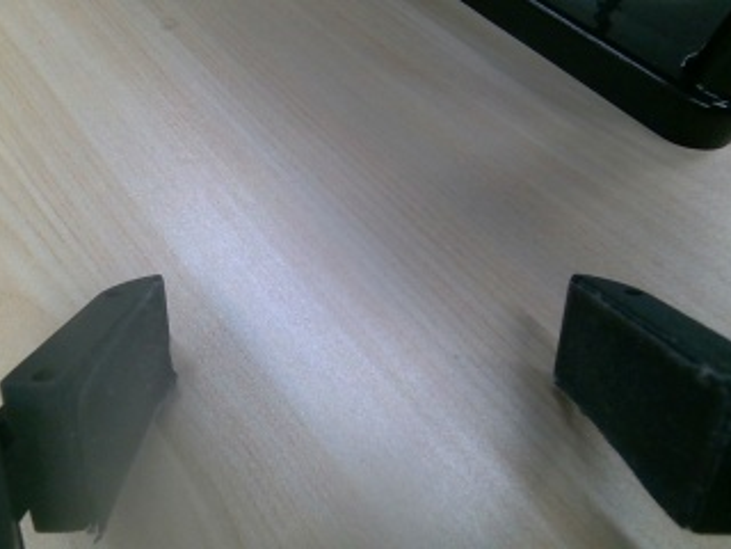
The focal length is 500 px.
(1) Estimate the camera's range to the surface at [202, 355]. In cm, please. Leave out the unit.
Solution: 10
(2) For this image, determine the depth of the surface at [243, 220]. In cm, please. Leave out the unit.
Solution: 12
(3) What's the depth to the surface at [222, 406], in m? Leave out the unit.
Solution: 0.10
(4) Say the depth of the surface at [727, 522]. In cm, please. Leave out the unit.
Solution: 7
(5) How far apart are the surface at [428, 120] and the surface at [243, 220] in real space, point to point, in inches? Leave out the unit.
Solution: 2
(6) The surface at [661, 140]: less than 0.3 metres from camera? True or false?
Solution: True
